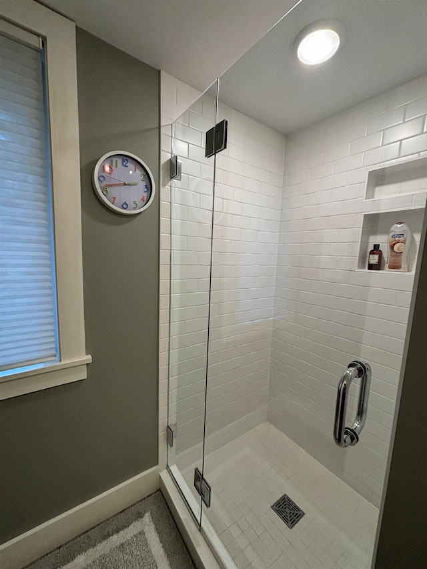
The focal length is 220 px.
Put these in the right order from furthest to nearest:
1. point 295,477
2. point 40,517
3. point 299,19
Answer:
point 295,477, point 40,517, point 299,19

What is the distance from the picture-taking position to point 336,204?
1398mm

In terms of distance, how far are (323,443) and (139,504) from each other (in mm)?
1224

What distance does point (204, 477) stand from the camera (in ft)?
4.13

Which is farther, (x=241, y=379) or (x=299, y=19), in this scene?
(x=241, y=379)

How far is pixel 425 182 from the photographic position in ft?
3.49

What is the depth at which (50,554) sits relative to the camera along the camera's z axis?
1.03 m

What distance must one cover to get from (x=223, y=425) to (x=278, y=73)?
2.22m

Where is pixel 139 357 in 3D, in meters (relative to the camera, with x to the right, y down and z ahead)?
(-0.42, 0.42, 1.24)

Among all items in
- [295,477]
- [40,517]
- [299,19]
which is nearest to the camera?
[299,19]

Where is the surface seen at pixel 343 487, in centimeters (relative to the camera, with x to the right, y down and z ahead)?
(81, 127, 134)

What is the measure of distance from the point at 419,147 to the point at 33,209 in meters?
1.80

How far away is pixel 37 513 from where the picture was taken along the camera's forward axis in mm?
1014

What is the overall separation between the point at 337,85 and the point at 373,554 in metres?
1.83

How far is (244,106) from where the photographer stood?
1.36m

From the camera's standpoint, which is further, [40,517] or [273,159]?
[273,159]

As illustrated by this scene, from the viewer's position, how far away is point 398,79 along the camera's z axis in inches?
40.1

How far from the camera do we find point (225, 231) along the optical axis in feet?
4.77

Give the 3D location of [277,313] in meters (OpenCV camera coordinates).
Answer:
(0.52, 0.23, 1.75)

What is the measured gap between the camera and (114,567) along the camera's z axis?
984 millimetres

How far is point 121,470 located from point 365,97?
2481 mm

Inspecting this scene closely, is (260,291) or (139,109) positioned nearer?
(139,109)

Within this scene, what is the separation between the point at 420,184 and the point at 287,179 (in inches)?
32.1
